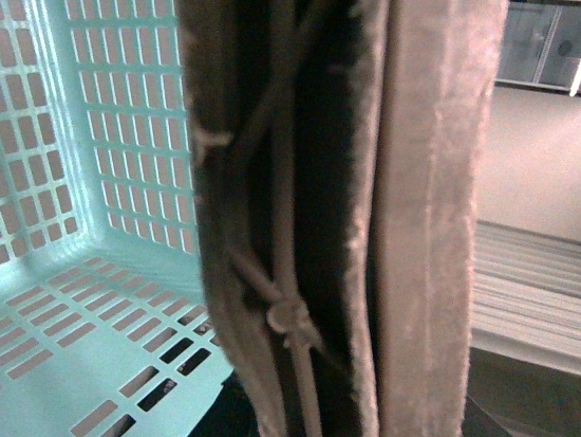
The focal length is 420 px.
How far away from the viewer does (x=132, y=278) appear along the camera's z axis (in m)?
0.320

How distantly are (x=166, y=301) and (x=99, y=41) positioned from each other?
0.182 meters

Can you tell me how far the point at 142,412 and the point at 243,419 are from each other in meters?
0.182

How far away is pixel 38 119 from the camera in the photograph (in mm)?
295

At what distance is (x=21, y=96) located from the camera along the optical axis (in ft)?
0.930

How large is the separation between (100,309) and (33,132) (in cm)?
13.4

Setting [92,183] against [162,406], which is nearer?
[162,406]

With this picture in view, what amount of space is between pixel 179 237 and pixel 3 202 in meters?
0.122

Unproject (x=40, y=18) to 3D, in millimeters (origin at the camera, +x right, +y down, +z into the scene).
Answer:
(-166, -133, 279)

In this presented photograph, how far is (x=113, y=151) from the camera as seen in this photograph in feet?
1.034

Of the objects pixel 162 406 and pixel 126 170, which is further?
pixel 126 170

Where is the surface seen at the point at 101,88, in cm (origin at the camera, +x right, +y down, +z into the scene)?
(-13.2, -9.1, 29.5)

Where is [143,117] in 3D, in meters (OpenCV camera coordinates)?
(-0.101, -0.069, 0.290)

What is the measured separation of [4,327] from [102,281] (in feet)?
0.223

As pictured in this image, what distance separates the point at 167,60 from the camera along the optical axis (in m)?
0.262

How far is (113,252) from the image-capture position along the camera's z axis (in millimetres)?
343

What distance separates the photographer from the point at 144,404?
22.8cm

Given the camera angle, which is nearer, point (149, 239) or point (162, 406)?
point (162, 406)

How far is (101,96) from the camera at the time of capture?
298 millimetres

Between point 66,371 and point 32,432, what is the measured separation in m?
0.038

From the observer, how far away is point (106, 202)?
1.110 ft
